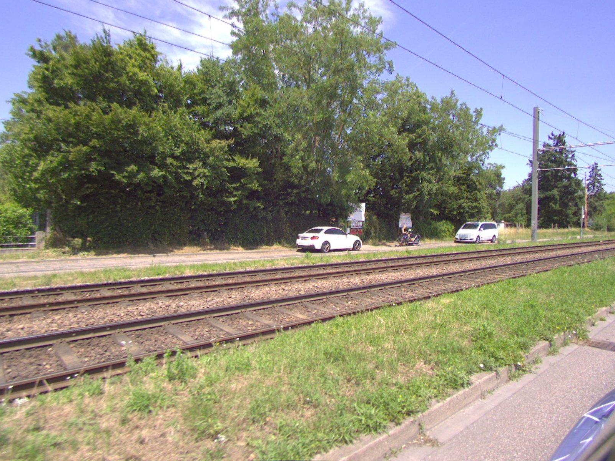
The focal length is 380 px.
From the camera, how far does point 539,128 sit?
31960 mm

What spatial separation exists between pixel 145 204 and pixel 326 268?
33.4ft

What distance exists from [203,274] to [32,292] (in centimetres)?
385

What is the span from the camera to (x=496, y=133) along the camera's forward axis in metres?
37.6

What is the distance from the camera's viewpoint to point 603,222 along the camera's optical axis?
263 ft

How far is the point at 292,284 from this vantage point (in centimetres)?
952

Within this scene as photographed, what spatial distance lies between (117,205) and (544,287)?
16360mm

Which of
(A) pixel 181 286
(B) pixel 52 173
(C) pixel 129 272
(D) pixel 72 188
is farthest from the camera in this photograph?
(D) pixel 72 188

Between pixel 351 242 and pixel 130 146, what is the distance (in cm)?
1287

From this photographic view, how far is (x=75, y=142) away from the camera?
15362 mm

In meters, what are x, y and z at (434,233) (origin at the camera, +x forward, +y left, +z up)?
(35.73, -11.64, -0.30)

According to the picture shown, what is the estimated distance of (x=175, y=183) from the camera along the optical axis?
1777 cm

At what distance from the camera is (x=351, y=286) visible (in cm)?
890

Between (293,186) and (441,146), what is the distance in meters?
14.0

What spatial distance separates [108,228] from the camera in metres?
16.8

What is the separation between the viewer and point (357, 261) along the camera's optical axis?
1448 cm

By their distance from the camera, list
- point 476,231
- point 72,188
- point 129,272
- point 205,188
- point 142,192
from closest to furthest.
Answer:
1. point 129,272
2. point 72,188
3. point 142,192
4. point 205,188
5. point 476,231

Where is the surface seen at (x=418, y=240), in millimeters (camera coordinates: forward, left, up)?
(29841, -8483, -724)

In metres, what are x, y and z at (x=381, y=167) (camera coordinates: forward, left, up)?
(30.03, -5.76, 4.71)

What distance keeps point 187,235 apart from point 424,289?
538 inches

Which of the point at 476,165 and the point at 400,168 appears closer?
the point at 400,168

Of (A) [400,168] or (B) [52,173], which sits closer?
(B) [52,173]

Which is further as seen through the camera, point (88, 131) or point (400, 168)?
point (400, 168)
